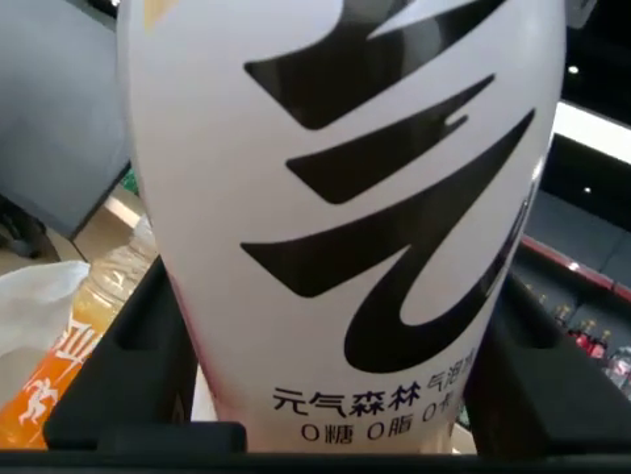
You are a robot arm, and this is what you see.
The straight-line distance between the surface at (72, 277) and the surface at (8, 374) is 9.5 cm.
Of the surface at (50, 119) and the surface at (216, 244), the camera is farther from the surface at (50, 119).
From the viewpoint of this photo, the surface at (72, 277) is 37.9 cm away.
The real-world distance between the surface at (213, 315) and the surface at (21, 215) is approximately 79.4 cm.
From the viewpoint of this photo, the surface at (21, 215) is 69.7 cm away.
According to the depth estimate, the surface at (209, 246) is 6.1 cm from the camera.
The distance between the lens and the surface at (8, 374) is 34.9 cm.
